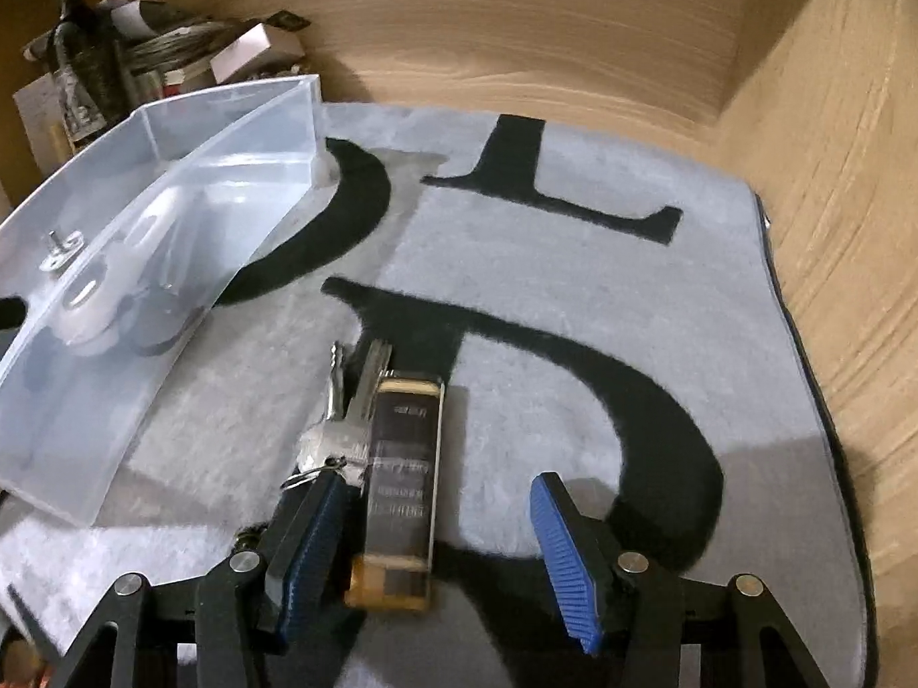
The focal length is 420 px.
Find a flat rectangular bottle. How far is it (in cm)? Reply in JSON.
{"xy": [402, 494], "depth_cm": 12.0}
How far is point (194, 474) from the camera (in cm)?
13.1
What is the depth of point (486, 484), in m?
0.133
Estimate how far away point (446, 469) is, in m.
0.136
